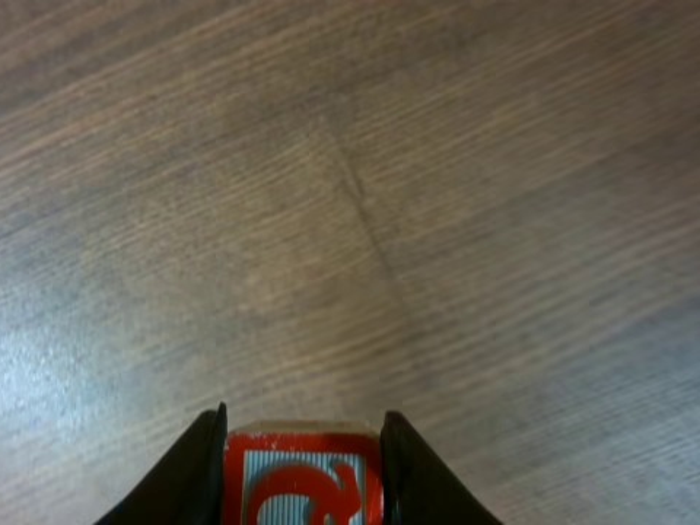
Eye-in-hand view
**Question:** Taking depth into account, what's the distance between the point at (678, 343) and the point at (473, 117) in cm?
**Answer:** My estimate is 9.4 cm.

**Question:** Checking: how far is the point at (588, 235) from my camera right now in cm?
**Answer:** That's 15.3 cm.

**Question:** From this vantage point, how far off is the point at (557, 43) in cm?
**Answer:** About 15.4 cm from the camera.

